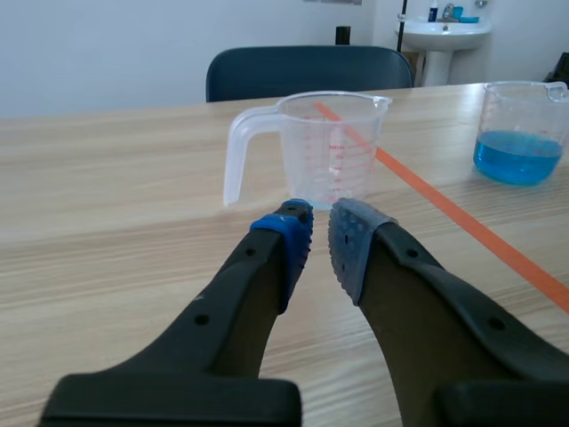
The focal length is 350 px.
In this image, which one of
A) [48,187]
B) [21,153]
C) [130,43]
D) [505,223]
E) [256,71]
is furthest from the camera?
[130,43]

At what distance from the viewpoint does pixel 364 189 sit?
31.7cm

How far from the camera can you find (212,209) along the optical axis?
322 mm

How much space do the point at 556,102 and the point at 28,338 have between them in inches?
17.41

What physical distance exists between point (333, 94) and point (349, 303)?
19.5 centimetres

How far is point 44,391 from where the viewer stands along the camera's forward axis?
0.173 meters

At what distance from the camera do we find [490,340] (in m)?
0.076

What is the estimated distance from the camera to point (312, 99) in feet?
1.051

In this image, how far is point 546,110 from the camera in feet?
1.022

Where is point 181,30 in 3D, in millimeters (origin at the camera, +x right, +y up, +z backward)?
(-411, 736, -1348)

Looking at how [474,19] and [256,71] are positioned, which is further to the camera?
[474,19]

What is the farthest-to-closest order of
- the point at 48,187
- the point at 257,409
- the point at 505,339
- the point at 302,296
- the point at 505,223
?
the point at 48,187, the point at 505,223, the point at 302,296, the point at 505,339, the point at 257,409

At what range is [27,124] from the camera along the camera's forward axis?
1.777 ft

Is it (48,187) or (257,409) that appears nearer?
(257,409)

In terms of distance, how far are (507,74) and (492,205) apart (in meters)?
2.707

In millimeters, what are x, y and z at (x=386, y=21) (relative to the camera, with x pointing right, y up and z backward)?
(625, 1255, -2195)

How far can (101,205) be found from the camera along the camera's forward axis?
330 mm

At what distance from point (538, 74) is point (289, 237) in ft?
10.095

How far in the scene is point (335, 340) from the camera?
19.9 cm

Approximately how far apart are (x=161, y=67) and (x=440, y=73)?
1951 millimetres

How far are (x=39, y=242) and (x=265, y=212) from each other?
0.611 ft

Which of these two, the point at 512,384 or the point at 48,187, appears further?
the point at 48,187

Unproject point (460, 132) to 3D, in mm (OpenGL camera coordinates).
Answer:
(246, 124, -496)
